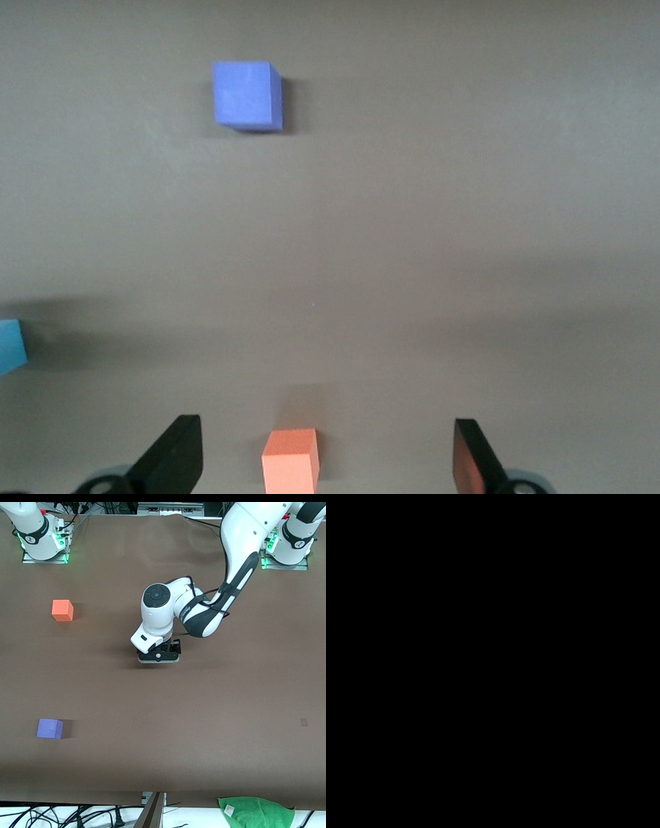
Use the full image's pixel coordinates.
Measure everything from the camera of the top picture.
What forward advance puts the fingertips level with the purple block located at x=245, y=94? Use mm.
307 mm.
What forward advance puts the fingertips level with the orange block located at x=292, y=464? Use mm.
346 mm.
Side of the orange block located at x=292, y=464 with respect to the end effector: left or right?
Left.
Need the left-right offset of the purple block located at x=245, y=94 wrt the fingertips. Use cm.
Left by 10.4 cm.
